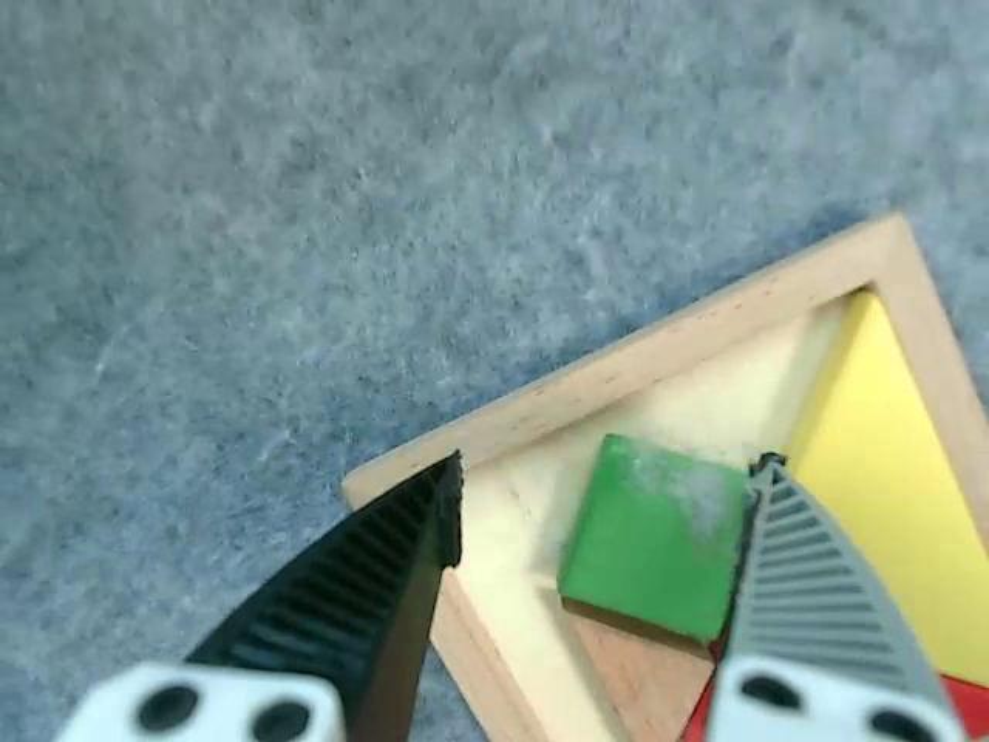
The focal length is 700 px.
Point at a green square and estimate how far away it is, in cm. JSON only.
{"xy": [654, 547], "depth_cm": 14.2}
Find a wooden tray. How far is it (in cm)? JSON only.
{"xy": [713, 382], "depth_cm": 14.3}
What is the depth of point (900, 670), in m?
0.077
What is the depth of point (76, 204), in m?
0.146
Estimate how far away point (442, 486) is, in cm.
11.8
